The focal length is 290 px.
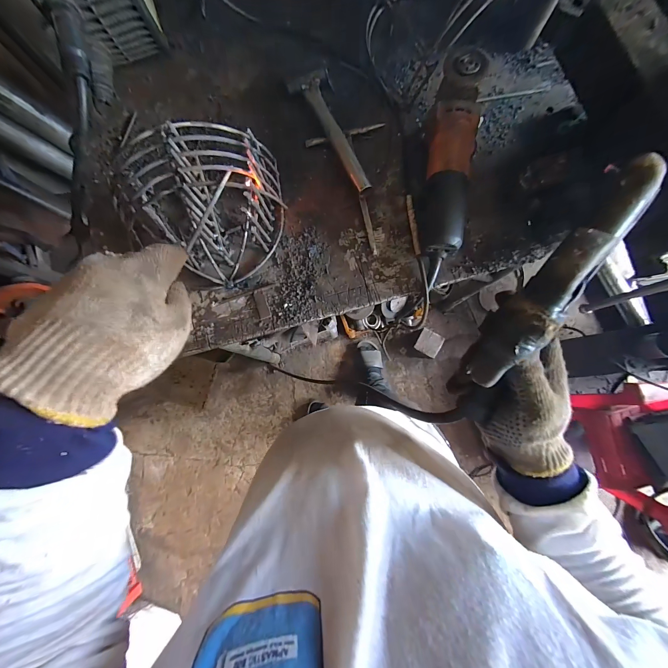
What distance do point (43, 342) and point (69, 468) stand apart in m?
0.071

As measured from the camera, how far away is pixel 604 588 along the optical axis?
24.9cm

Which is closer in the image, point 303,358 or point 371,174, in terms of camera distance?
point 371,174

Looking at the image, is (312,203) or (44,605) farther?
(312,203)

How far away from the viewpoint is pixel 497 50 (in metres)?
0.494

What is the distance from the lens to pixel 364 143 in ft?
1.578

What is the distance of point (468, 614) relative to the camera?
0.542 ft

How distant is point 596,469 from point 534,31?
4.396ft

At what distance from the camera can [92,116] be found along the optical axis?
451 mm

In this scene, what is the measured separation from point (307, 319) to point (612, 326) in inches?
61.50

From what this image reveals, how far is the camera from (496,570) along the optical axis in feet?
0.618

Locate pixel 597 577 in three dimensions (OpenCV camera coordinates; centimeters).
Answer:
(22.7, 21.0, 25.2)

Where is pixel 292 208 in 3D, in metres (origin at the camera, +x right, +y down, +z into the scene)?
(-0.066, -0.201, 0.469)

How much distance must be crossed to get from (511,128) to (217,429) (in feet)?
4.446

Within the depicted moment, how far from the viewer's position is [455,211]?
0.402m

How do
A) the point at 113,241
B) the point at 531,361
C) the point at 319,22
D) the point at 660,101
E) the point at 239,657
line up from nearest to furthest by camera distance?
the point at 239,657 < the point at 531,361 < the point at 660,101 < the point at 113,241 < the point at 319,22

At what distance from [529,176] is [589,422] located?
43.30 inches

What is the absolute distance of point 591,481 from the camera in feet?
0.868

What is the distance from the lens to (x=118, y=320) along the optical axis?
0.174 meters

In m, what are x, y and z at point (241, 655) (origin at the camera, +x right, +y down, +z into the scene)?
(-0.049, 0.171, 0.156)

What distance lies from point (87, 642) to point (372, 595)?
0.640 feet

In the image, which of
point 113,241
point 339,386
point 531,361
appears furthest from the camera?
point 339,386

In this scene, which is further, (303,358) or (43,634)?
(303,358)
